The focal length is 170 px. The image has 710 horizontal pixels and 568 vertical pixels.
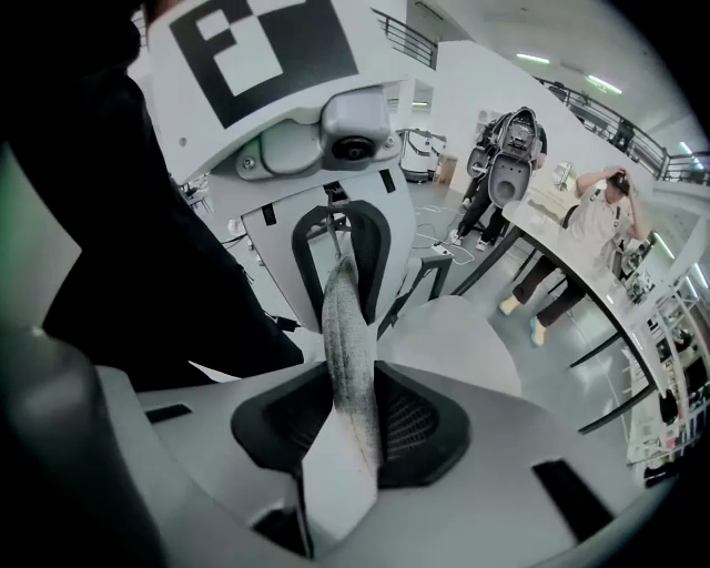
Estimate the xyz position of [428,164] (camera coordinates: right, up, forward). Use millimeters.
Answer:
(1657, 2620, 3142)

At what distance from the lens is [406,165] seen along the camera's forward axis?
9.864 feet

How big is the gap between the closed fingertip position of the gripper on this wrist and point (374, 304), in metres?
0.048

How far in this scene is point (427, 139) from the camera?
263.1cm

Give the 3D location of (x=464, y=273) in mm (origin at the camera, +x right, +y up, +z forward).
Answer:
(993, 71, 1366)

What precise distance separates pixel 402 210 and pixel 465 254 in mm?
1804

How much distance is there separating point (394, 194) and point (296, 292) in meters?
0.100

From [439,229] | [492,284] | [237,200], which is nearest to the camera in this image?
[237,200]

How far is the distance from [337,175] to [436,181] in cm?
439.0

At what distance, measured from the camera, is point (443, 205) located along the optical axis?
2371mm

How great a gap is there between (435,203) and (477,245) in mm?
1184

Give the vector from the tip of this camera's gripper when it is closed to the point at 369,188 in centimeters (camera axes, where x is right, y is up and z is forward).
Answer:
(1.7, 11.8, 0.0)

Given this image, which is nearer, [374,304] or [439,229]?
[374,304]

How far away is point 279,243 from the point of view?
0.345ft

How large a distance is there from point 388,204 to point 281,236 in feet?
0.254

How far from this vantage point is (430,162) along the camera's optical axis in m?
3.120

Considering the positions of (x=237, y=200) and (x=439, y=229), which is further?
(x=439, y=229)

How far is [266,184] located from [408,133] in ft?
12.881

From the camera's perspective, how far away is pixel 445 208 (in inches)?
91.33

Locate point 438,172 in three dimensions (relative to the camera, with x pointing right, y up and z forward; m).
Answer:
(1.911, 2.484, 3.198)

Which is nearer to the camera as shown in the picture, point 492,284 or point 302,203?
point 302,203

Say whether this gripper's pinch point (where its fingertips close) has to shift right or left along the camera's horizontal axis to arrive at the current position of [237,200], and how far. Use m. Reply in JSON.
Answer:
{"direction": "left", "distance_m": 0.074}

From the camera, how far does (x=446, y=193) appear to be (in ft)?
9.420

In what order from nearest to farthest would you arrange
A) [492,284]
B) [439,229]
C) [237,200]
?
[237,200] → [492,284] → [439,229]

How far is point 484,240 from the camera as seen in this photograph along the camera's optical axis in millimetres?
1584

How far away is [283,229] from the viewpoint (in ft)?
0.337
